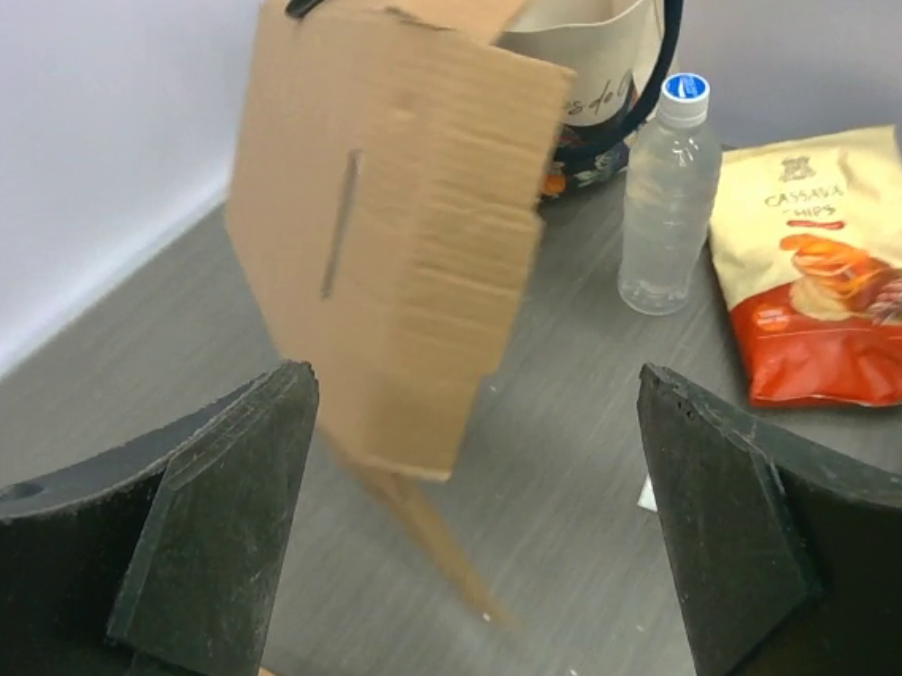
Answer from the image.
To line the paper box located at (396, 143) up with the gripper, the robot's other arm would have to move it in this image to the right.
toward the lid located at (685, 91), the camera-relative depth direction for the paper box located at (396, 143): farther
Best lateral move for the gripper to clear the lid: left.
